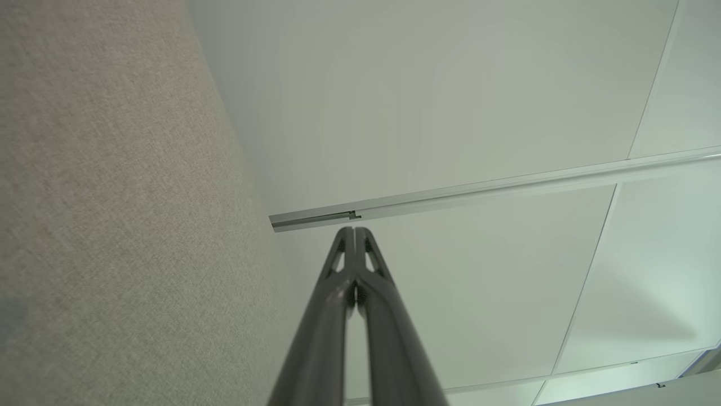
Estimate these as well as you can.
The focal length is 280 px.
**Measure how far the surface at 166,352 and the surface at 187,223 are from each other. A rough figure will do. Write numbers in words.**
one hundred two millimetres

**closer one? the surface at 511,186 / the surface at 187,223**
the surface at 187,223

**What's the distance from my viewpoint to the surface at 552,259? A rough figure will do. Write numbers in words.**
nine hundred four millimetres

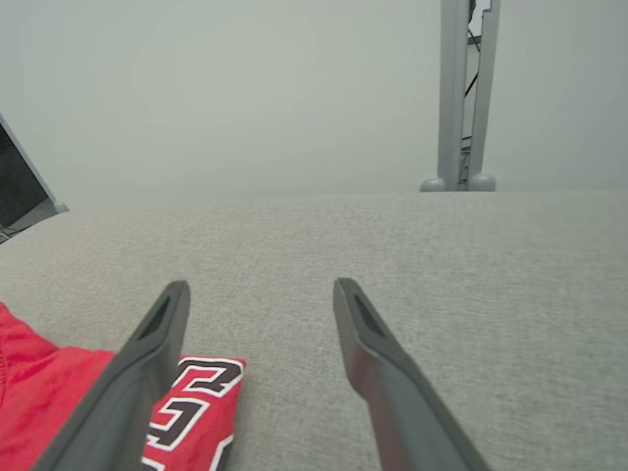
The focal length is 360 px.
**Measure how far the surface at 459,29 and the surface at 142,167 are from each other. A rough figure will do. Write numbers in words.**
six hundred fifty-four millimetres

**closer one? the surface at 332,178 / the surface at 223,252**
the surface at 223,252

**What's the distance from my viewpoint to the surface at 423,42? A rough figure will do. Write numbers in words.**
five hundred forty-three millimetres

